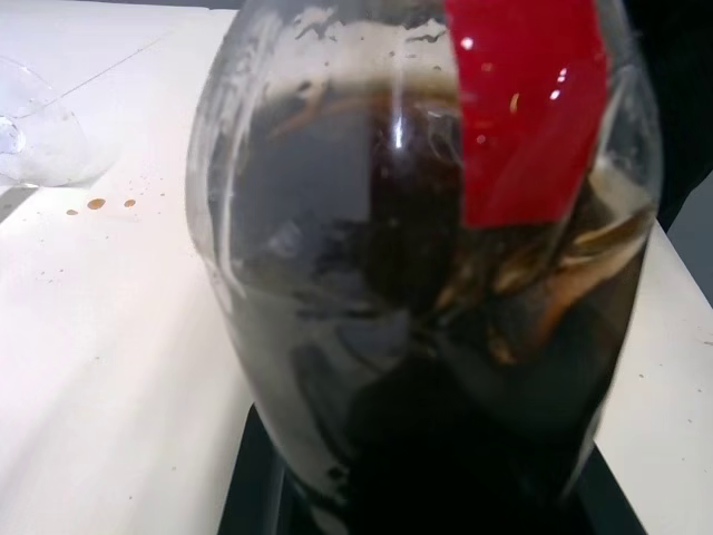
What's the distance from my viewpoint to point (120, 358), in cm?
Looks like 16.0 centimeters.
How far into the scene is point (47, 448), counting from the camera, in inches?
5.3 inches.
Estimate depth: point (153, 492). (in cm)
The camera is 12.5 centimeters from point (153, 492).
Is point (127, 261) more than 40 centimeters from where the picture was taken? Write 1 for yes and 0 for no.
0
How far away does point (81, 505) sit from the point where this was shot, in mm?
About 122 millimeters from the camera.
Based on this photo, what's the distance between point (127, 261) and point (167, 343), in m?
Roughly 0.058 meters.
